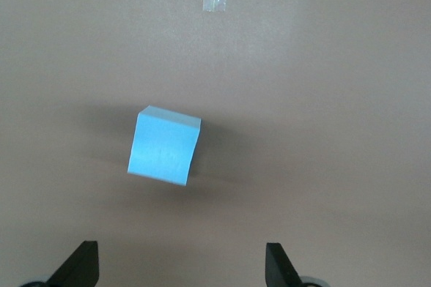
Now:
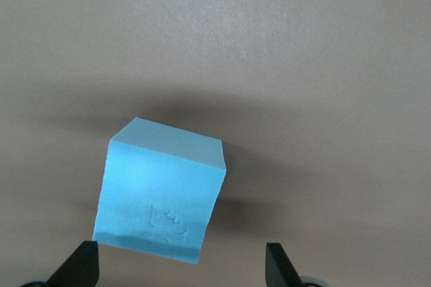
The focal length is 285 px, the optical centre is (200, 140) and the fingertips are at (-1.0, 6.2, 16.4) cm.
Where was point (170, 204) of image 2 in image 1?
[170, 147]
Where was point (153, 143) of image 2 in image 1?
[160, 116]
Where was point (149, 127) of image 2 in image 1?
[157, 110]
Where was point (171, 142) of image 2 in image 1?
[170, 117]
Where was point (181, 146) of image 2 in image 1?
[175, 119]
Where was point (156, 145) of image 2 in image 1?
[162, 117]
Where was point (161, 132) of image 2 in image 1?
[164, 113]
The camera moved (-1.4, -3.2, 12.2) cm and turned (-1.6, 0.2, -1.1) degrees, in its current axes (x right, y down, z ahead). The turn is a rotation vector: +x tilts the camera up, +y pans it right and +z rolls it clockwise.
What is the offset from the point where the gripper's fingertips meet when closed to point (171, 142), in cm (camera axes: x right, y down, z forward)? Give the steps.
In image 1: (170, 117)
Lens distortion: small
Corrected for the turn = (170, 117) rotated by (1.6, -0.2, 1.1) degrees = (169, 108)
Parallax in y = 108 - 142 = -34 px
Pixels from centre = 108 - 140 = -32 px
Depth = (focal length * move down - pixels from centre * move ahead) / parallax = (285 * (-3.2) - (-32) * 12.2) / (-34) = (-912 - (-390.4)) / (-34) = -521.6 / (-34) = 15.3 cm
Right of the camera = (x - centre x) * depth / focal length = (171 - 200) * 15.3 / 285 = -1.6 cm
Down from the camera = (y - centre y) * depth / focal length = (142 - 140) * 15.3 / 285 = 0.1 cm
From the fingertips = (right, down, depth) - fingertips = (-1.6, 0.1, 15.3) - (-1.0, 6.2, 16.4) = (-0.6, -6.1, -1.1) cm
If I closed now, would that point be between the fingertips? no
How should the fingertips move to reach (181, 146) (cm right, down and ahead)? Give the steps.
In image 1: (175, 119)
Lens distortion: small
Corrected for the turn = (175, 119) rotated by (1.6, -0.2, 1.1) degrees = (174, 110)
Parallax in y = 110 - 146 = -36 px
Pixels from centre = 110 - 140 = -30 px
Depth = (focal length * move down - pixels from centre * move ahead) / parallax = (285 * (-3.2) - (-30) * 12.2) / (-36) = (-912 - (-366)) / (-36) = -546 / (-36) = 15.2 cm
Right of the camera = (x - centre x) * depth / focal length = (181 - 200) * 15.2 / 285 = -1.0 cm
Down from the camera = (y - centre y) * depth / focal length = (146 - 140) * 15.2 / 285 = 0.3 cm
From the fingertips = (right, down, depth) - fingertips = (-1.0, 0.3, 15.2) - (-1.0, 6.2, 16.4) = (0.0, -5.9, -1.2) cm
If I closed now, would that point be between the fingertips? no
